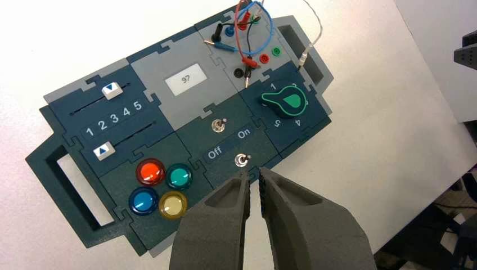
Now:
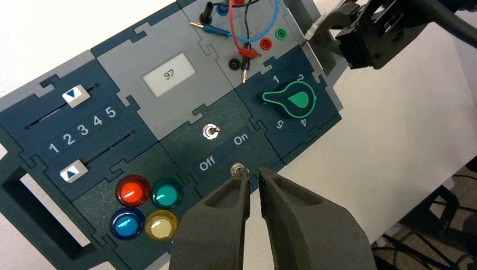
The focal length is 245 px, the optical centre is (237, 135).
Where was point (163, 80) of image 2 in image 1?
[181, 83]
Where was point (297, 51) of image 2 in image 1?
[290, 65]
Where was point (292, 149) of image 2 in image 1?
[289, 145]
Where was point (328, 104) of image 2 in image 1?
[318, 109]
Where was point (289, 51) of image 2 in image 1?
[284, 65]
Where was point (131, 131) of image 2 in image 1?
[152, 122]
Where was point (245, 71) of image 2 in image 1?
[247, 78]
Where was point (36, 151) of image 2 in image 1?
[76, 133]
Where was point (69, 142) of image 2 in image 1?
[102, 127]
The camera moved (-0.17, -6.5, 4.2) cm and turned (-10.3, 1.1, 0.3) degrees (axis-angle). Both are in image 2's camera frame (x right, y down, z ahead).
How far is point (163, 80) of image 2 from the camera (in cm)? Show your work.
In image 1: (181, 83)
Lens distortion: small
Without the rotation = (181, 83) rotated by (10.3, -1.1, -0.3) degrees = (172, 35)
Parallax in y = 35 - 80 = -45 px
Pixels from centre = 35 - 135 = -100 px
Depth = (focal length * move down - pixels from centre * move ahead) / parallax = (245 * (-6.5) - (-100) * 4.2) / (-45) = (-1592.5 - (-420)) / (-45) = -1172.5 / (-45) = 26.1 cm
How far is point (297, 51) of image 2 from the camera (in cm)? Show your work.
In image 1: (290, 65)
Lens distortion: small
Without the rotation = (290, 65) rotated by (10.3, -1.1, -0.3) degrees = (288, 14)
Parallax in y = 14 - 51 = -37 px
Pixels from centre = 14 - 135 = -121 px
Depth = (focal length * move down - pixels from centre * move ahead) / parallax = (245 * (-6.5) - (-121) * 4.2) / (-37) = (-1592.5 - (-508.2)) / (-37) = -1084.3 / (-37) = 29.3 cm
